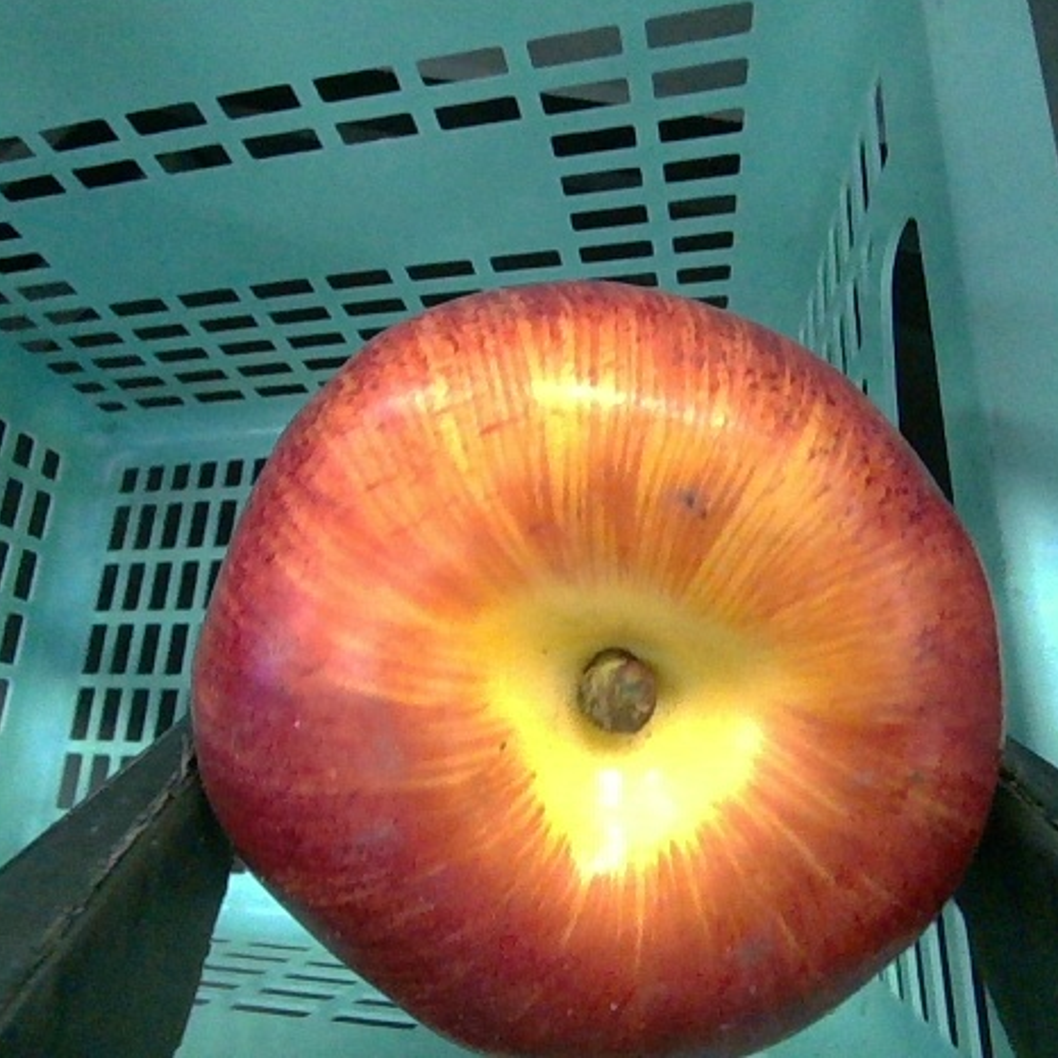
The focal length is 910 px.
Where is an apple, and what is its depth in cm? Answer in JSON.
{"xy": [614, 673], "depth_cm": 7.4}
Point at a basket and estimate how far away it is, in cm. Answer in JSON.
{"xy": [1056, 539], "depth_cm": 12.1}
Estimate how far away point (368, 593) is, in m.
0.070
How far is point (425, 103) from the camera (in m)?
0.247
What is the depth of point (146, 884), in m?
0.074
